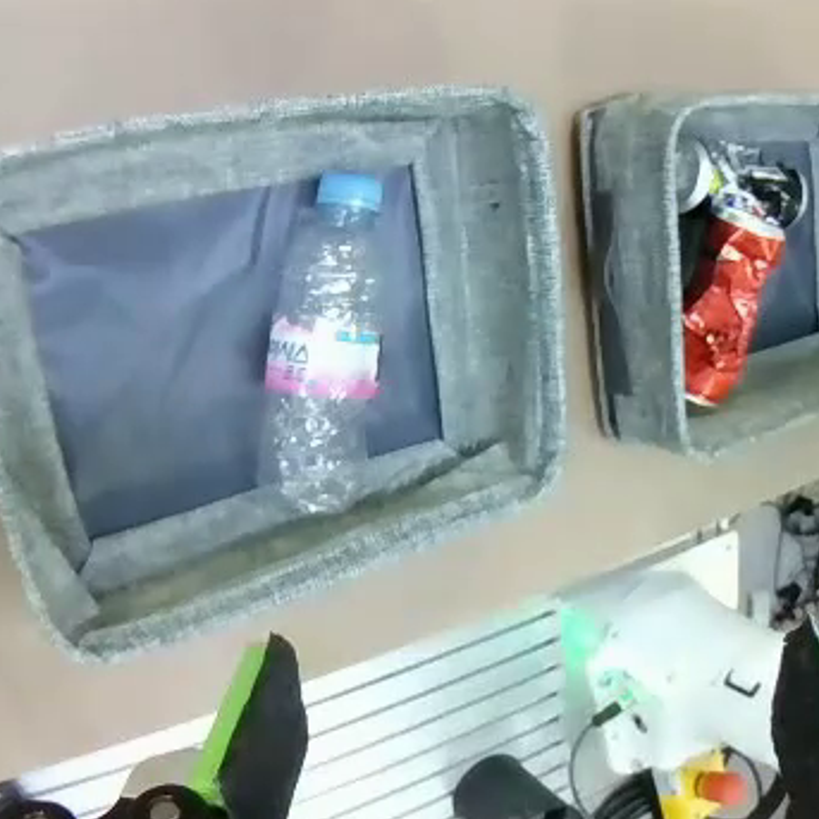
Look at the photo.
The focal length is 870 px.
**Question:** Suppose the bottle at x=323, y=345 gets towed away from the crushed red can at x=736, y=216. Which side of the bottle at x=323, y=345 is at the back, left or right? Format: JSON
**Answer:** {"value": "right"}

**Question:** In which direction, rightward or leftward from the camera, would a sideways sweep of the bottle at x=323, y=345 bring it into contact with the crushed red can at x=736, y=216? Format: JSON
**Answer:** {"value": "rightward"}

